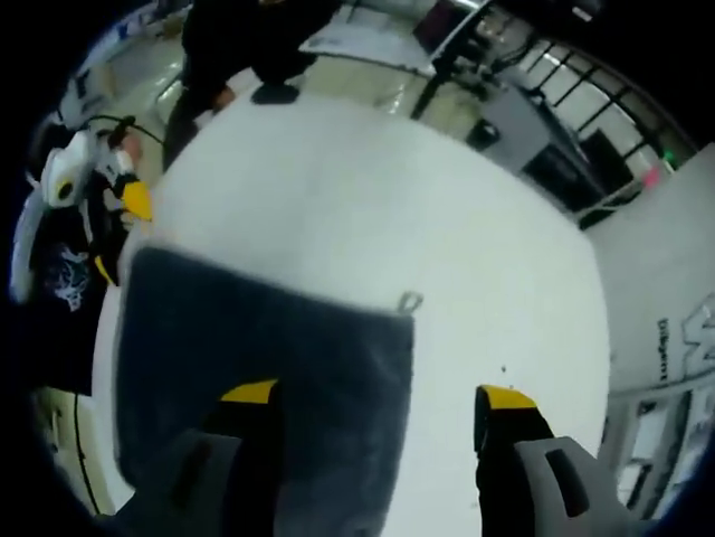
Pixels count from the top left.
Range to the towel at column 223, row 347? ~19.5 centimetres.
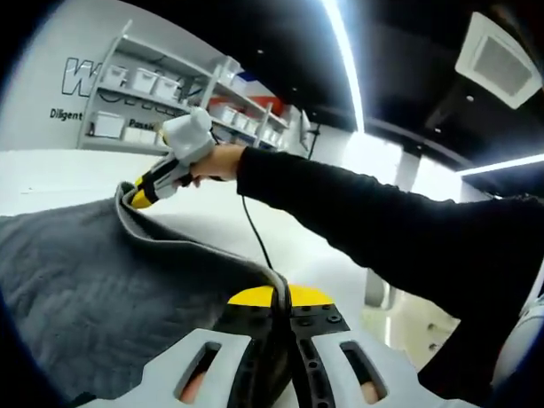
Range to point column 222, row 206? ~52.1 centimetres.
